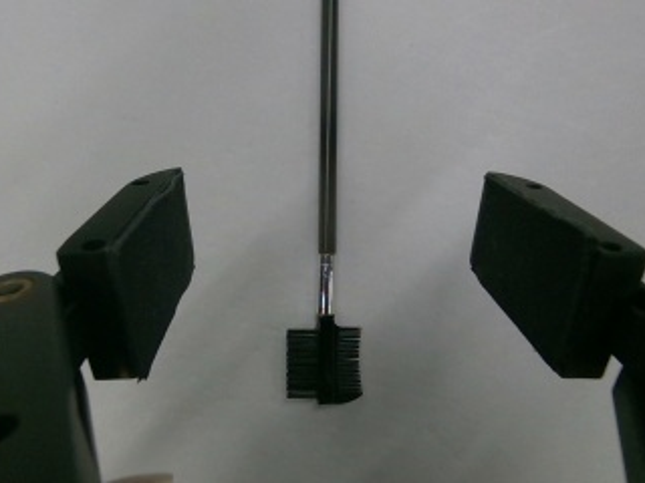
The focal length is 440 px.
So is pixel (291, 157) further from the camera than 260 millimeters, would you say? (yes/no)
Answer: no
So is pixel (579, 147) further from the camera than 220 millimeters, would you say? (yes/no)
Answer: no
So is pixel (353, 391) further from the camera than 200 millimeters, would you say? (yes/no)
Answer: no
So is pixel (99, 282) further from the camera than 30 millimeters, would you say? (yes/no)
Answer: yes
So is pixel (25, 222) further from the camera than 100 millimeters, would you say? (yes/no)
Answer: yes
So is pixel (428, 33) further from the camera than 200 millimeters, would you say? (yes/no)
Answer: no
